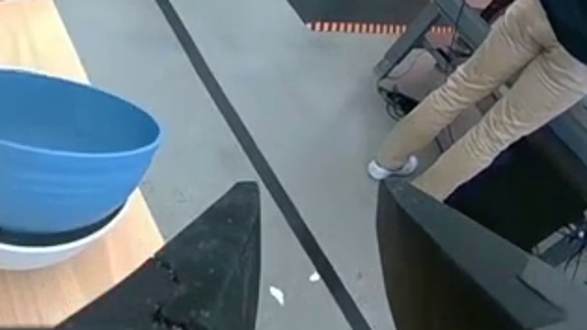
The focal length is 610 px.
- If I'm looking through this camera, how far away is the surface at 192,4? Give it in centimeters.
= 254.8
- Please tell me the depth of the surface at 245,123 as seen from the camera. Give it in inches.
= 88.2
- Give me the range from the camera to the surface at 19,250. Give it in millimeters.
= 356
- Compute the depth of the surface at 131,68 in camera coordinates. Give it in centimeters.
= 210.3
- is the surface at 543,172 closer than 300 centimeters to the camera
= Yes.
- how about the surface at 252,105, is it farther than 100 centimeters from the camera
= Yes.
